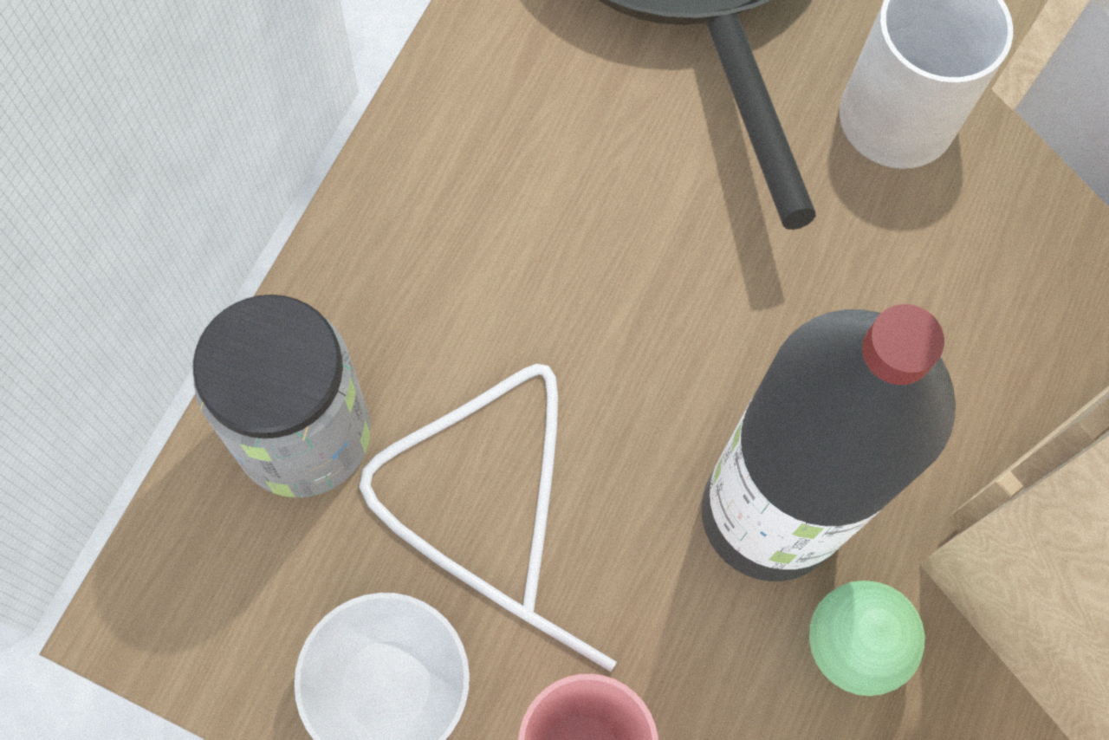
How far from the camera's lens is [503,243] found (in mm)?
904

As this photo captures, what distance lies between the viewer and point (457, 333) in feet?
2.90

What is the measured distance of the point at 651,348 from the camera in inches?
34.76

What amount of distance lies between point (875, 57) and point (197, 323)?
1006mm

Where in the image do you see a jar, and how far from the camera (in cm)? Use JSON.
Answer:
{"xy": [282, 394], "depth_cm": 72.2}

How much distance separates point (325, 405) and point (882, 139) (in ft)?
1.39

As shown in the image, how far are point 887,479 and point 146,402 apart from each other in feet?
3.79

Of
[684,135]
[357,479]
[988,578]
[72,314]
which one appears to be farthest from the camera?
[72,314]

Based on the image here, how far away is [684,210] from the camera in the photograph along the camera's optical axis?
91.6 centimetres

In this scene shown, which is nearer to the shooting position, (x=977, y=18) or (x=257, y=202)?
(x=977, y=18)

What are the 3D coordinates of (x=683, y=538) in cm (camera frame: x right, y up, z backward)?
(8.0, -10.5, -84.2)

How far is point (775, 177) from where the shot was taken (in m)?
0.85

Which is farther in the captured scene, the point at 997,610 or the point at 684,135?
the point at 684,135

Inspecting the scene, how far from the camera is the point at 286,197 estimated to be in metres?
1.72

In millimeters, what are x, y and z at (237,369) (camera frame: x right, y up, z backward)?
(-170, 0, -726)

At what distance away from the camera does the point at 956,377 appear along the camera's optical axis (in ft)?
2.90

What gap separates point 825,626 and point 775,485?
149 millimetres

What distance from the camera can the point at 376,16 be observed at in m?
1.84
